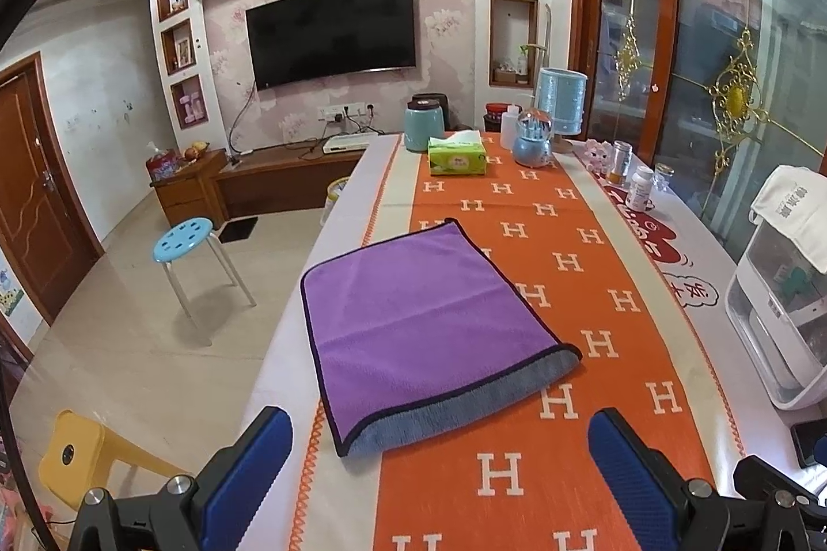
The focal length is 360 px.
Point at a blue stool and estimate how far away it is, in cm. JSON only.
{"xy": [185, 243], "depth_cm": 117.5}
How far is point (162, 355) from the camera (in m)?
1.361
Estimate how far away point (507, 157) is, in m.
0.889
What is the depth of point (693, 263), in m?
0.569
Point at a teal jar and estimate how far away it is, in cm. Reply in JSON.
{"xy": [423, 125], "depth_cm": 85.7}
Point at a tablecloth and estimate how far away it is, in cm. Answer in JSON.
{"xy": [346, 243], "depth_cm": 60.6}
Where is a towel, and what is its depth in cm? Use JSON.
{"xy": [421, 335], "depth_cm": 44.9}
